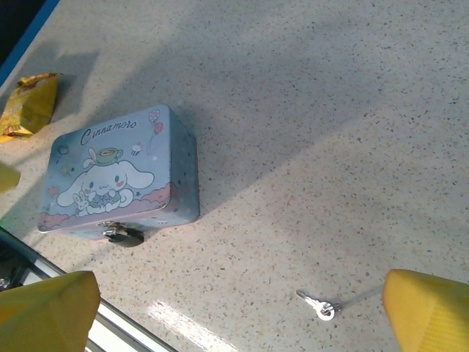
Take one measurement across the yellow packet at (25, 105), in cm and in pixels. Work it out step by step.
Actual size ≈ 8.9 cm
Endpoints: (5, 105), (54, 105)
Apparent size = 54 - 5 = 49 px
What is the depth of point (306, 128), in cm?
34.5
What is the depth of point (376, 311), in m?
0.26
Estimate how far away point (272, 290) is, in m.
0.29
